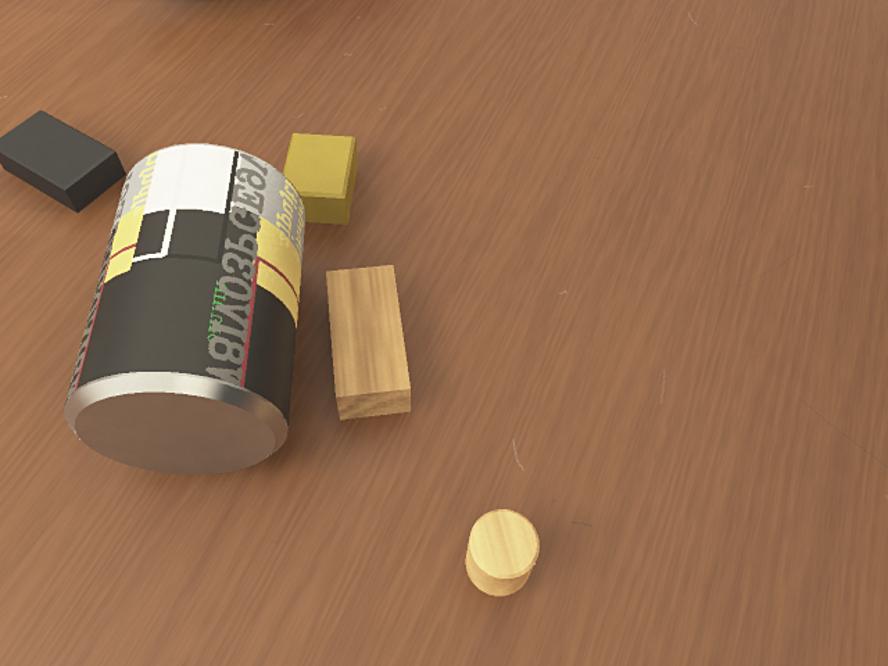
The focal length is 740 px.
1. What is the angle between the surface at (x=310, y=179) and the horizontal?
About 0°
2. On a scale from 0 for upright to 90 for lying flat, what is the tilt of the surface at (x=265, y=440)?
About 0°
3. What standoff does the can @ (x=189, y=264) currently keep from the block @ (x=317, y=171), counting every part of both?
About 2.0 cm
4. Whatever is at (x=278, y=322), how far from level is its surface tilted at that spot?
About 66°
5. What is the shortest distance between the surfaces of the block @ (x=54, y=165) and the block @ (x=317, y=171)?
About 8.4 cm
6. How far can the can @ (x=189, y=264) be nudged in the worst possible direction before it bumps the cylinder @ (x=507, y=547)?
About 7.4 cm
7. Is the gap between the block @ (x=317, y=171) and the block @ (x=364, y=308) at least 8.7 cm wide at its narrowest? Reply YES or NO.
NO
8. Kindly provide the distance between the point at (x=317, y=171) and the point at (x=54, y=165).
About 12.5 cm
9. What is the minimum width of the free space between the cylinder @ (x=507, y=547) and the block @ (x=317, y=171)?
About 16.3 cm
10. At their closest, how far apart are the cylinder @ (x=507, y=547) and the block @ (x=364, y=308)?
About 5.9 cm
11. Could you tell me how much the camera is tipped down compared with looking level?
About 57°
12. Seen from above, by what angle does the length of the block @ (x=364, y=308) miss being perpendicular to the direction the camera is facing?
About 82°
